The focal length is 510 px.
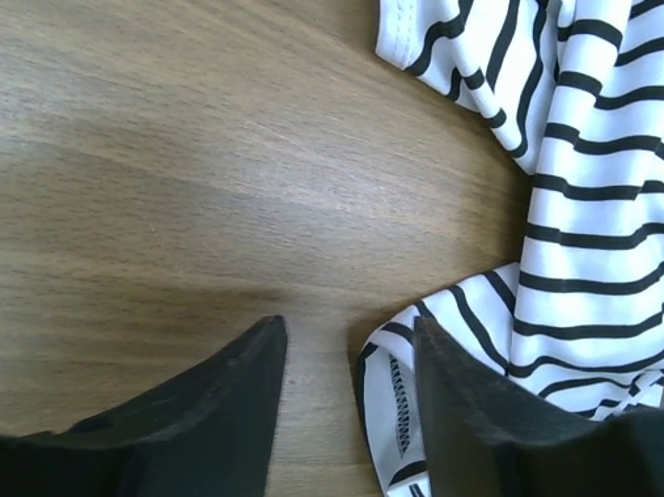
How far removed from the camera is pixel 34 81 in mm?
137

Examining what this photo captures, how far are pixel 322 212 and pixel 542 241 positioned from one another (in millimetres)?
84

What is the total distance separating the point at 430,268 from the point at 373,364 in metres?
0.044

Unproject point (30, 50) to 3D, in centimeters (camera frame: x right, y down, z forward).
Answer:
(-7.6, -5.0, 13.6)

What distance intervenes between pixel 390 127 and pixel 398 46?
0.091 feet

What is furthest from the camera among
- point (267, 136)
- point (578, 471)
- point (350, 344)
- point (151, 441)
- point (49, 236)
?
point (350, 344)

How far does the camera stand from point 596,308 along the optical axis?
194 mm

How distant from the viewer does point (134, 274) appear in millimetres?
153

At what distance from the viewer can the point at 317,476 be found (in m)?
0.188

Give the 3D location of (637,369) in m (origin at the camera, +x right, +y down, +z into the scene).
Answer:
(0.129, 0.051, 0.204)

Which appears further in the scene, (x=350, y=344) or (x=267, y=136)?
(x=350, y=344)

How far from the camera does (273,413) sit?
13.3 centimetres

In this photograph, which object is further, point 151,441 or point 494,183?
point 494,183

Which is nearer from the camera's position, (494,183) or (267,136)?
(267,136)

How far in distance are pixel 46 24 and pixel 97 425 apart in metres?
0.110

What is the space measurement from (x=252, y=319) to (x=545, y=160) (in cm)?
11.9

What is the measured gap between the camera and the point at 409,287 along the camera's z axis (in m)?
0.195

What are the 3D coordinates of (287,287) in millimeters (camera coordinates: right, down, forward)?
(-15, 13, 174)

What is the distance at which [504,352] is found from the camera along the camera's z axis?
0.658ft

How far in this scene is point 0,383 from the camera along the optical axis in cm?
14.2

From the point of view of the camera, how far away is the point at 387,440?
187 mm

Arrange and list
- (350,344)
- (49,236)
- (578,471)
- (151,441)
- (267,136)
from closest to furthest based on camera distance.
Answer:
(578,471) → (151,441) → (49,236) → (267,136) → (350,344)

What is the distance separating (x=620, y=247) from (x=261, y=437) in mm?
149
